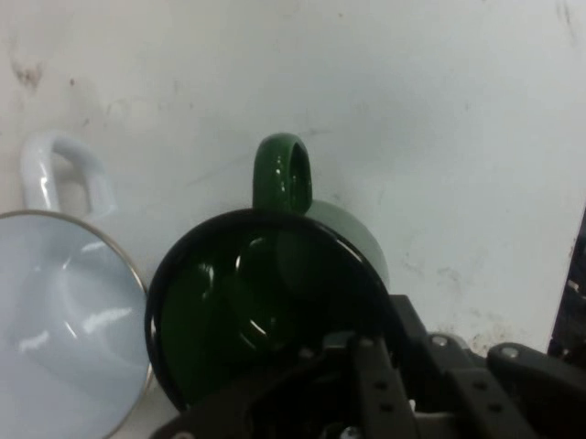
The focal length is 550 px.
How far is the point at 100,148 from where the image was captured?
1.097 feet

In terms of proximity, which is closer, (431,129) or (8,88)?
(431,129)

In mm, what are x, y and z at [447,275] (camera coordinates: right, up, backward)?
(86, -32, -312)

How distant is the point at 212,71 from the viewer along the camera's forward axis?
1.060ft

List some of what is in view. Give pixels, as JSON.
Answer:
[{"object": "green mug", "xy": [265, 310]}]

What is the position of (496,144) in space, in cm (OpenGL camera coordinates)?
(11.1, 4.1, -30.5)

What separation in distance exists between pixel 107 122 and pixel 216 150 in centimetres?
6.9

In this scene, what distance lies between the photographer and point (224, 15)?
1.051 ft

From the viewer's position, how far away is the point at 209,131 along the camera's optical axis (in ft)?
1.067

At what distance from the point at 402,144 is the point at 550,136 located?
0.256 feet

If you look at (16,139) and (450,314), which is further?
(16,139)

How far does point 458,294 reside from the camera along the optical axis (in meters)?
0.312

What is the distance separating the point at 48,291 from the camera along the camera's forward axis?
0.326m

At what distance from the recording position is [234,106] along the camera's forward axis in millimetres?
322

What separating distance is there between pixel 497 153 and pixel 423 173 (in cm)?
4.1

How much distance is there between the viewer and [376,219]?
0.315m

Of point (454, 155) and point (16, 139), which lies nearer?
point (454, 155)

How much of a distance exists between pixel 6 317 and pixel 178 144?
0.445 ft
